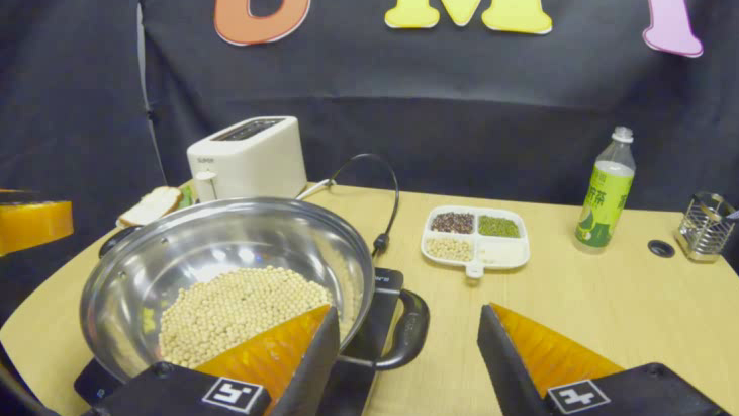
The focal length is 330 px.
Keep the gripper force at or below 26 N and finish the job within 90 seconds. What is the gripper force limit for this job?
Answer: The gripper force limit is 26 N.
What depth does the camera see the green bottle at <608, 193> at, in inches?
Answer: 14.3 inches
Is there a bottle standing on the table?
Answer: Yes, on the right side.
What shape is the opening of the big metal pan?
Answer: The opening of the metal pan is round.
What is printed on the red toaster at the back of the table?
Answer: The toaster is white, not red; it reads SUPOR.
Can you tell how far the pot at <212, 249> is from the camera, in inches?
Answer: 14.5 inches
